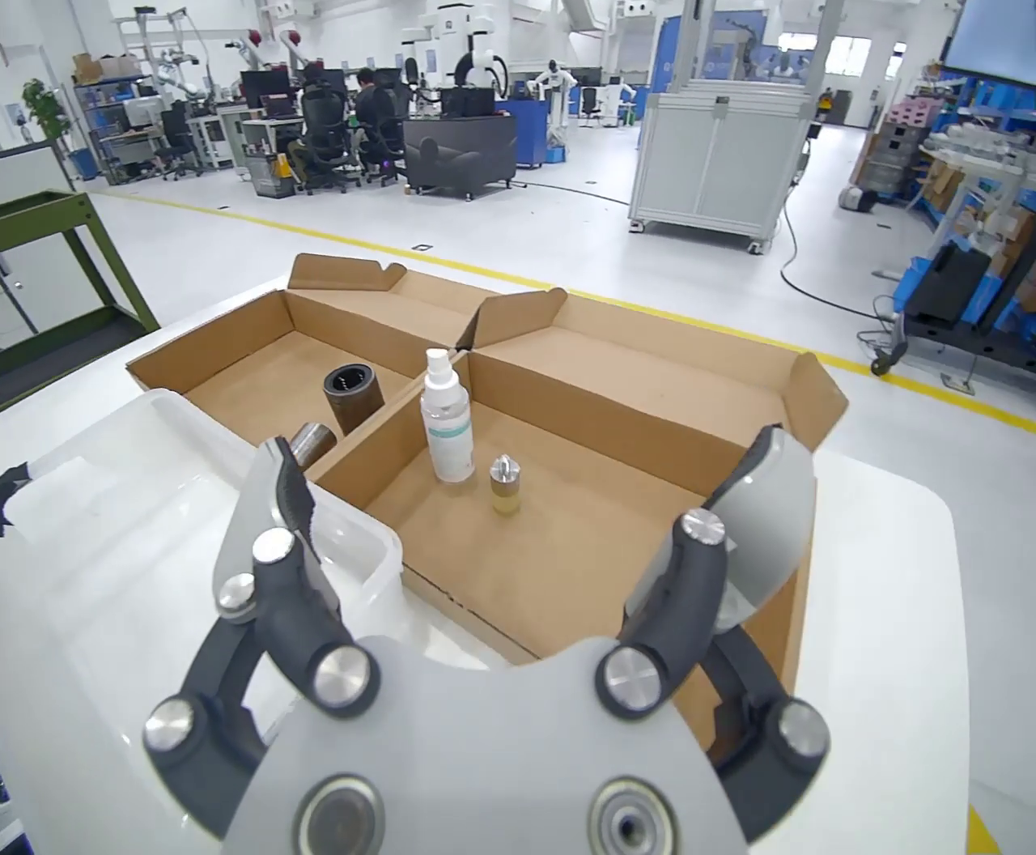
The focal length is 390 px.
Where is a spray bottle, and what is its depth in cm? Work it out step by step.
Position in the image: (446, 429)
Opposite edges: (422, 418), (470, 413)
Size in pixels = √((470 − 422)² + (418 − 413)²) = 48 px
Actual size ≈ 3.8 cm
Depth = focal length × actual size / size in pixels = 390 × 3.8 / 48 = 30.9 cm
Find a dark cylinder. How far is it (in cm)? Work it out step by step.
Position in the image: (354, 397)
Opposite edges: (330, 407), (378, 384)
Size in pixels = √((378 − 330)² + (407 − 384)²) = 53 px
Actual size ≈ 4.9 cm
Depth = focal length × actual size / size in pixels = 390 × 4.9 / 53 = 36.1 cm
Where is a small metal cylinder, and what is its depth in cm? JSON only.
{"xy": [312, 442], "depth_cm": 35.4}
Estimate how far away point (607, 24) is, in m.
4.200
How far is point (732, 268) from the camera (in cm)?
208.0
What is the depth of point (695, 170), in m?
2.090
